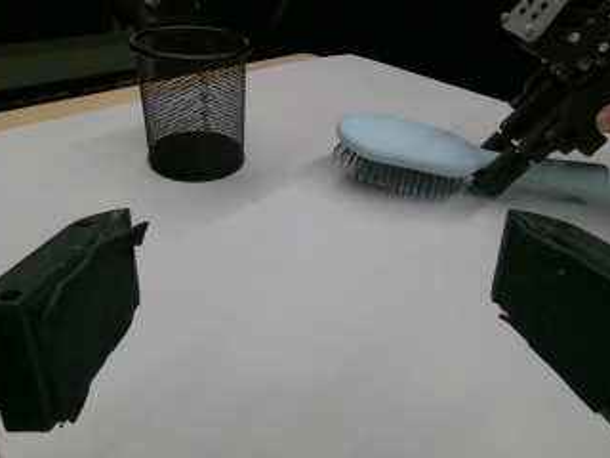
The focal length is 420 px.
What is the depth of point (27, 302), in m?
0.062
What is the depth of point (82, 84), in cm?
178.1
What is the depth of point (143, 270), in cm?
25.0
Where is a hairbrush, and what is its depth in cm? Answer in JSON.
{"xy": [406, 149], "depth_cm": 32.1}
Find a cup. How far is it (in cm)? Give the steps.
Location: (191, 102)
Endpoints: (142, 103), (244, 103)
Span in the image = 244 - 142 = 102 px
Physical span ≈ 7.7 cm
Depth = focal length * physical span / span in the image = 420 * 7.7 / 102 = 31.7 cm
